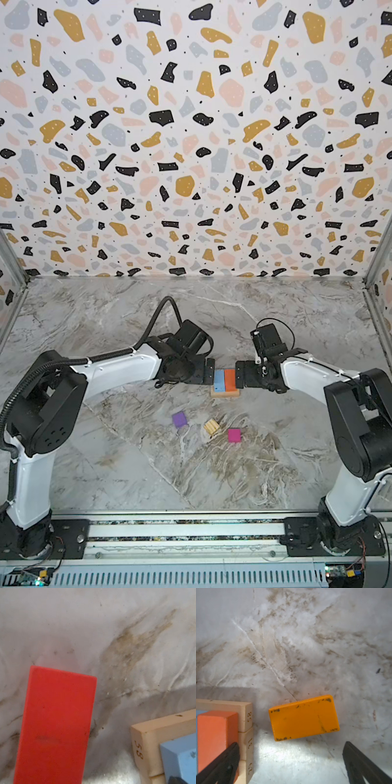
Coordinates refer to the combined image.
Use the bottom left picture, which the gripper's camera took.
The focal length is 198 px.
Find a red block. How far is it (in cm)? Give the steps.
Location: (52, 738)
Endpoints: (19, 739), (86, 749)
Apparent span = √((86 − 19)² + (749 − 739)²) = 68 px
True span ≈ 3.1 cm
Depth = focal length × true span ÷ apparent span = 198 × 3.1 ÷ 68 = 9.0 cm
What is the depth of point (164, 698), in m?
0.125
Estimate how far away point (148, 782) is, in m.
0.113
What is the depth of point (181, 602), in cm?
12.5
